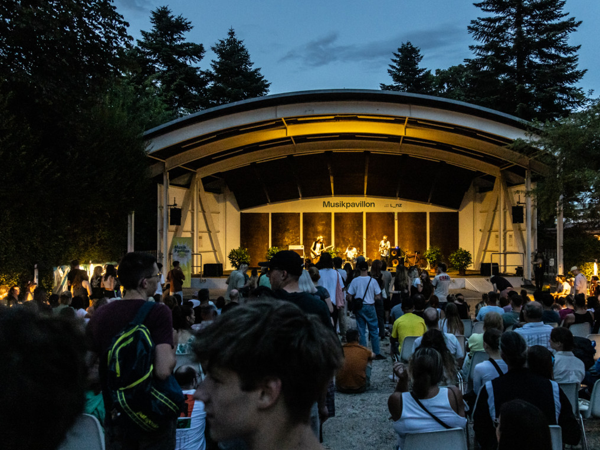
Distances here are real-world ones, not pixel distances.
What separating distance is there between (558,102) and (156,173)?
23278 millimetres

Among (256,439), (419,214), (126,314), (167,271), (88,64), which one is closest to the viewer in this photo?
(256,439)

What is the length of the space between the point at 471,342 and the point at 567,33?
32209 millimetres

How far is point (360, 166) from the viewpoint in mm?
23495

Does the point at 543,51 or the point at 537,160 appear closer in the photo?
the point at 537,160

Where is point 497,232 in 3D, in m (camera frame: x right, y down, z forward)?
(8.12, 0.29, 22.42)

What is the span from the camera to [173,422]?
287 cm

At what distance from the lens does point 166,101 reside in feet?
119

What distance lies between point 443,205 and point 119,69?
14.7 meters

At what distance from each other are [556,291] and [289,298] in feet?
44.1

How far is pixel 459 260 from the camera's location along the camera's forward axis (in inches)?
852

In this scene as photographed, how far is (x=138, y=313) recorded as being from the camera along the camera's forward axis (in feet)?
9.15

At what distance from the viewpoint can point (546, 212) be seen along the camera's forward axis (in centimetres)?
1627

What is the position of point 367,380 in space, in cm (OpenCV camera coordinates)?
(86, 199, 707)

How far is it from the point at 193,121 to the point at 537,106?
72.4 feet

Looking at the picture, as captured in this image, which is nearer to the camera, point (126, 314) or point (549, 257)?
point (126, 314)

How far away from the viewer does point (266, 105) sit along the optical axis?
16.8m

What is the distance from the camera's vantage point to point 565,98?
30.8m

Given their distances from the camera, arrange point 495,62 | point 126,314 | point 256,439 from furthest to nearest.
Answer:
point 495,62, point 126,314, point 256,439

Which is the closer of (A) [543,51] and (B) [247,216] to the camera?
(B) [247,216]

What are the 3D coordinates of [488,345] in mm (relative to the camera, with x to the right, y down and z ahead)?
(1619, 1033, 4665)

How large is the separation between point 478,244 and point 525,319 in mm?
17766

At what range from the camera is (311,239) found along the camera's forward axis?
24606 millimetres
